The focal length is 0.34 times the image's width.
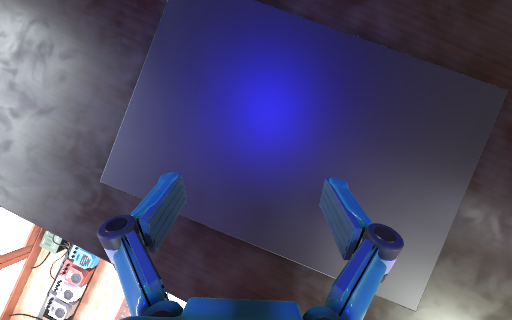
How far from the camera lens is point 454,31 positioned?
7.60 inches

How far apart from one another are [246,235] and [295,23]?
0.692 ft

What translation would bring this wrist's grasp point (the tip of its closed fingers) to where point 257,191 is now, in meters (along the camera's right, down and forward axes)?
(0.003, 0.010, 0.051)

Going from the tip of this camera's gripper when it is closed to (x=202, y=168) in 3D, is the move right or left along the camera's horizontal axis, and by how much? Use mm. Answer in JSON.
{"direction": "left", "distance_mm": 51}

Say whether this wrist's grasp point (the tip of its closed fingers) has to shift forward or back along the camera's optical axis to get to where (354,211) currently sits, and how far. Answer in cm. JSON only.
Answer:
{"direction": "back", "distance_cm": 3.6}

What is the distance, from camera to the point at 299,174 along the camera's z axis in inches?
7.23

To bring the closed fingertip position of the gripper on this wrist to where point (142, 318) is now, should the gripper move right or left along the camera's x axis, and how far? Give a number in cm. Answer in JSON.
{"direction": "left", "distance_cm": 2.7}

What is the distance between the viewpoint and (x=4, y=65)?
214 mm

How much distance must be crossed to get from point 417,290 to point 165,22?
35.5cm

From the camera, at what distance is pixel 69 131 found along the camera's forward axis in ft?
0.693

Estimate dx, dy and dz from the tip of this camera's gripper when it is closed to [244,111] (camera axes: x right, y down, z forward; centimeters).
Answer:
(-0.9, -6.8, 5.1)

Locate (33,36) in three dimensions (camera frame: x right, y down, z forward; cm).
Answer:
(-24.9, -13.8, 21.3)

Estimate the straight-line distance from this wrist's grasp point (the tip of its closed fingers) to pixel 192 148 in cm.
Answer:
8.7

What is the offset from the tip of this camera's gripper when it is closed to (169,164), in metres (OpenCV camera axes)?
(-0.084, -0.016, 0.054)

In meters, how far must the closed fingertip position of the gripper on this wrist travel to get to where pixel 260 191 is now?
0.052

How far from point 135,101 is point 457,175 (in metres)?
0.318

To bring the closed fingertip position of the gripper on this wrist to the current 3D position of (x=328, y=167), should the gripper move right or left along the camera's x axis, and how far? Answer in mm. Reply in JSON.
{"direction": "right", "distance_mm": 72}

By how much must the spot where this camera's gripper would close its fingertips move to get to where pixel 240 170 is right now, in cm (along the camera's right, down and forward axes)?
(-1.3, -1.0, 5.1)

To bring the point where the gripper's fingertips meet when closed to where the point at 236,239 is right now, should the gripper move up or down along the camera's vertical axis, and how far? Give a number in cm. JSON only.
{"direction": "down", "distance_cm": 6.5}

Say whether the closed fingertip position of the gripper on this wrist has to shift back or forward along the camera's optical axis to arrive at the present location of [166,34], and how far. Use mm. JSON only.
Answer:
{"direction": "forward", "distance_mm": 54}
